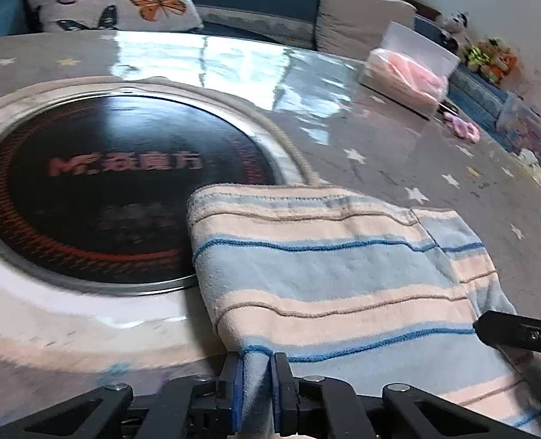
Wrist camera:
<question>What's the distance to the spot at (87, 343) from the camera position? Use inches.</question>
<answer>6.2 inches, roughly.</answer>
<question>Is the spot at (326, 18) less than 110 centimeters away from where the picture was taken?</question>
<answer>no</answer>
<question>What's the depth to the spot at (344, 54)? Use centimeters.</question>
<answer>Roughly 185.2 centimeters.</answer>
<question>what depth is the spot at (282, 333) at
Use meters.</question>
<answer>Close to 0.162 meters.</answer>
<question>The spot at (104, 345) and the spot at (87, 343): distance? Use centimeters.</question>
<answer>Close to 0.8 centimeters.</answer>
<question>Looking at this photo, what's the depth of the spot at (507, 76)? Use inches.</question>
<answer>The spot at (507, 76) sits about 74.6 inches away.</answer>
